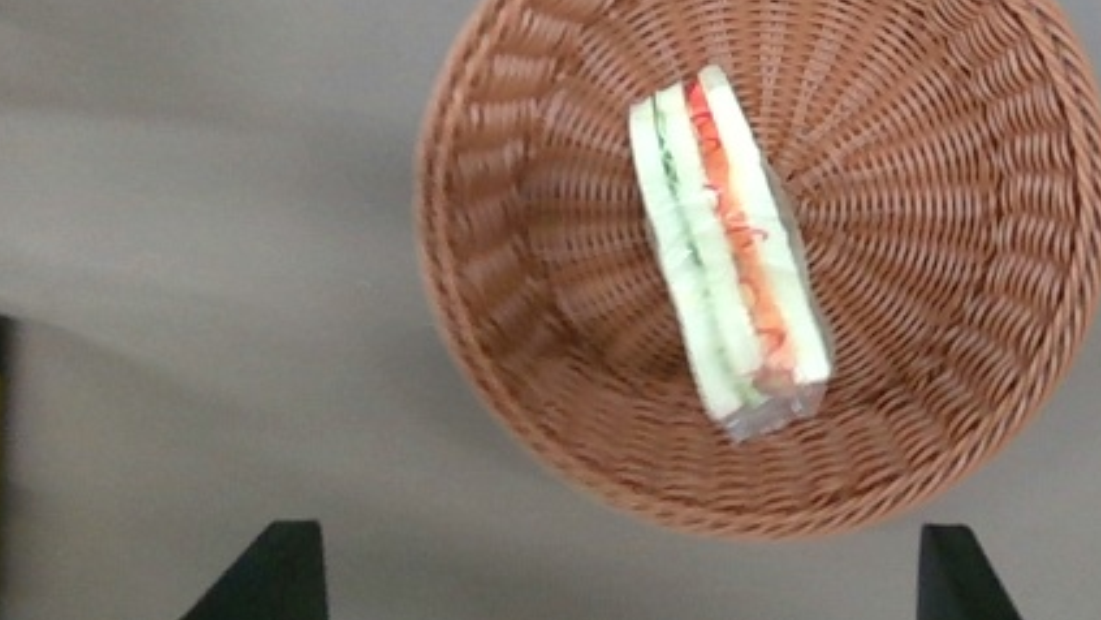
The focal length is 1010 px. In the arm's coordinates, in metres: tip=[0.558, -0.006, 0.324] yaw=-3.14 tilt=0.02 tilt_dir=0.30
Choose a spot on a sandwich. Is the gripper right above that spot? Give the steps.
Sandwich: pixel (730, 259)
Where the gripper would land: (682, 246)
Offset right in the image ≈ 0.018 m
Offset up in the image ≈ -0.003 m
Image right, in the arm's axes = (cos(yaw), sin(yaw)) = (cos(-3.14), sin(-3.14)) = (-1.000, -0.002)
Image up, in the arm's axes = (-sin(yaw), cos(yaw)) = (0.002, -1.000)
Move = offset right * image right + offset up * image up = 0.018 * (-1.000, -0.002) + (-0.003) * (0.002, -1.000) = (-0.018, 0.003) m
Target = tip + move = (0.558, -0.006) + (-0.018, 0.003) = (0.540, -0.003) m
Distance to move = sqrt((-0.018)^2 + 0.003^2) = 0.018 m
Lined up (within 0.02 m)? 0.018 < 0.02, so yes
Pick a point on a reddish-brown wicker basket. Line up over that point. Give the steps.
Reddish-brown wicker basket: pixel (985, 71)
Where the gripper would land: (682, 246)
Offset right in the image ≈ 0.131 m
Offset up in the image ≈ 0.065 m
Image right, in the arm's axes = (cos(yaw), sin(yaw)) = (cos(-3.14), sin(-3.14)) = (-1.000, -0.002)
Image up, in the arm's axes = (-sin(yaw), cos(yaw)) = (0.002, -1.000)
Move = offset right * image right + offset up * image up = 0.131 * (-1.000, -0.002) + 0.065 * (0.002, -1.000) = (-0.131, -0.065) m
Target = tip + move = (0.558, -0.006) + (-0.131, -0.065) = (0.427, -0.071) m
Distance to move = sqrt((-0.131)^2 + (-0.065)^2) = 0.146 m
Lined up before the move (within 0.02 m)? 0.146 >= 0.02, so no
